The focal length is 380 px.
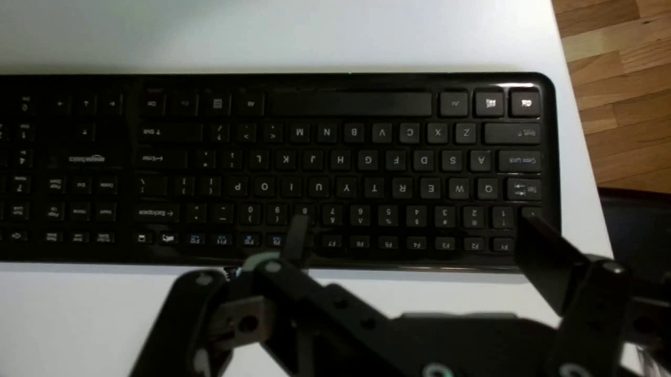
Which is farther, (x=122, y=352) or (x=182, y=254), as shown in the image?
(x=122, y=352)

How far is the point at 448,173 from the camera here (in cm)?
26.3

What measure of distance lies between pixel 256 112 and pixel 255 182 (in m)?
0.049

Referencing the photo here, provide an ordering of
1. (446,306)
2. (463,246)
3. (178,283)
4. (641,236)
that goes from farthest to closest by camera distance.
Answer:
(641,236), (446,306), (463,246), (178,283)

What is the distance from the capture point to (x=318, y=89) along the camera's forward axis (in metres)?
0.274

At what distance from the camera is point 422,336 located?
0.082 meters

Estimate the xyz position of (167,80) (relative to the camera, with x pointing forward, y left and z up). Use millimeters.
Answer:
(279, 124, 79)

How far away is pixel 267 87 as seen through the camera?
27.6 centimetres

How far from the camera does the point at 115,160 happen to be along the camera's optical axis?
10.81 inches

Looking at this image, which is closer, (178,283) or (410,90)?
(178,283)

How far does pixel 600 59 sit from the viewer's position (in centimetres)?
99.0

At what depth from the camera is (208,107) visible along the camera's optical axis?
272mm

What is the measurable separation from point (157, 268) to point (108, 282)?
0.040 meters

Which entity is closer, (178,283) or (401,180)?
(178,283)

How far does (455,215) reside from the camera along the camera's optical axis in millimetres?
259

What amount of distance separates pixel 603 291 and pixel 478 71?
215mm

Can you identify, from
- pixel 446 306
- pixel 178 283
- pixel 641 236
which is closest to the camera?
pixel 178 283

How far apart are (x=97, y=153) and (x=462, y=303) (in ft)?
0.932

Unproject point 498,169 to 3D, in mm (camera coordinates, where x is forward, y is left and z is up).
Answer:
(259, -108, 14)

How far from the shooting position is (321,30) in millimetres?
285

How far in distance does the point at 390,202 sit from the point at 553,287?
0.139m

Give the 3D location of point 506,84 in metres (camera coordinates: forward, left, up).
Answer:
(0.265, -0.116, 0.073)

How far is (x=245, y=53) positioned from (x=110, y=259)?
178 millimetres
